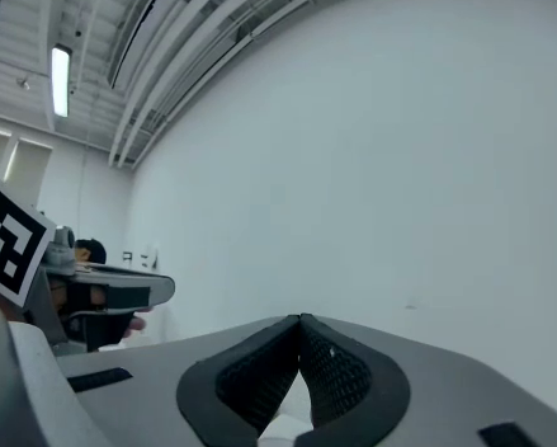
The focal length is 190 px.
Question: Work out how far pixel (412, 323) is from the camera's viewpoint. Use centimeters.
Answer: 33.4 centimeters.

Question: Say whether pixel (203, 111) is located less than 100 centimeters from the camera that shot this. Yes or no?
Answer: No.

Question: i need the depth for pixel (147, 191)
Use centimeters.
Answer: 187.6 centimeters.

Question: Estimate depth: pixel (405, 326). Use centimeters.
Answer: 34.2 centimeters.

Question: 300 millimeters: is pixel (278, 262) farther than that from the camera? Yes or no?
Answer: Yes.

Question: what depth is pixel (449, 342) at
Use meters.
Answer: 0.272 meters.

